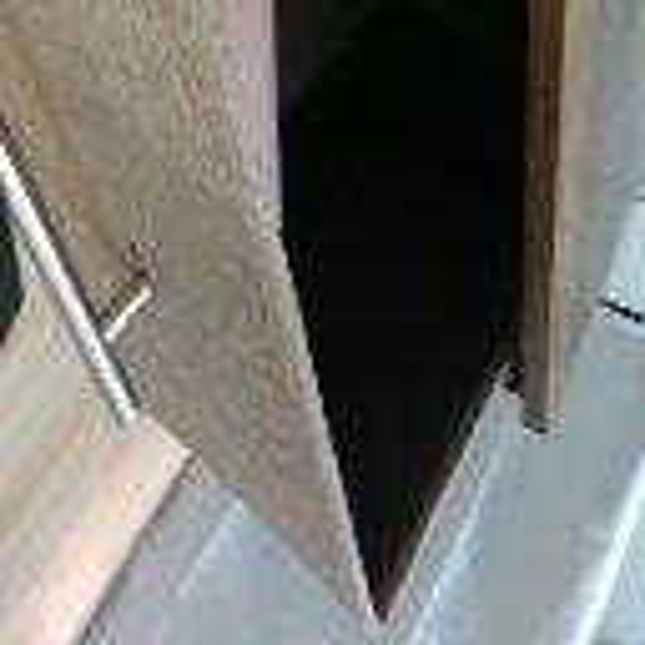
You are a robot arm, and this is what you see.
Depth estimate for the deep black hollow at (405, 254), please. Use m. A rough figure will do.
0.40 m
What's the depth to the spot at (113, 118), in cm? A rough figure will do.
20 cm
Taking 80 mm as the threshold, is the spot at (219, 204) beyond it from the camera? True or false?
True
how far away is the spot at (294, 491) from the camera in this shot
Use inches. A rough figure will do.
10 in
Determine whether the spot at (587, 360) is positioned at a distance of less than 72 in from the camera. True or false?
True
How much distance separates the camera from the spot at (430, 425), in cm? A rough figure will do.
34 cm
